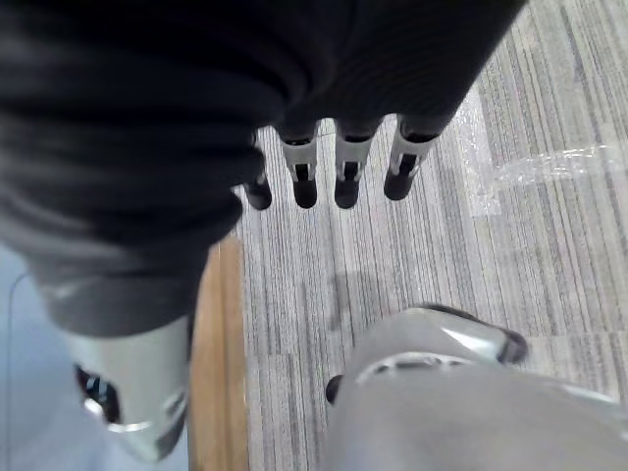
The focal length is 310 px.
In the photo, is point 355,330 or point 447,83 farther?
point 355,330

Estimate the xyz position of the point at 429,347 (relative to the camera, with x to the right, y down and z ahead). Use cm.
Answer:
(8.2, 6.2, 19.7)

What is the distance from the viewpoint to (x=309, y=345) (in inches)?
25.44

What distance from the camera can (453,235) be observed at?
1.934 feet

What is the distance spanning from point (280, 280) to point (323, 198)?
19.9cm

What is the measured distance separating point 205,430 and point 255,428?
147 mm

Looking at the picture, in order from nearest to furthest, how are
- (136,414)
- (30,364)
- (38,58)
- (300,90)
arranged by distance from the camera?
(38,58)
(300,90)
(136,414)
(30,364)

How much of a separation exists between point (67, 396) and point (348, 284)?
473 millimetres

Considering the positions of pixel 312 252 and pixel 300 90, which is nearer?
pixel 300 90

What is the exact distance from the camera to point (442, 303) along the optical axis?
58.6 centimetres

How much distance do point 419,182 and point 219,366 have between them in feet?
1.748

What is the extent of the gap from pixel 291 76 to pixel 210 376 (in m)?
0.595

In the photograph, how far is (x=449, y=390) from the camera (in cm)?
14.1

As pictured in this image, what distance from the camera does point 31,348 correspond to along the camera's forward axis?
26.4 cm

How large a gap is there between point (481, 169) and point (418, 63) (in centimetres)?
60.9

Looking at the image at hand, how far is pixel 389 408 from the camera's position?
135 mm

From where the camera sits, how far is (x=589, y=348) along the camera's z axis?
518 millimetres

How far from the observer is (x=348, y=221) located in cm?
64.4

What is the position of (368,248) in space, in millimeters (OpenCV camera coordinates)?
(140, -4, 630)

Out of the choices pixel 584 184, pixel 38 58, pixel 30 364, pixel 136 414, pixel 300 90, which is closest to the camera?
pixel 38 58

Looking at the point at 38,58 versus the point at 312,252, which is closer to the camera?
the point at 38,58

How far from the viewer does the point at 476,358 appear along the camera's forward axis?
0.608 ft

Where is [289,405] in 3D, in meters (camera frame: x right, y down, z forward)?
(-0.021, 0.323, 0.648)
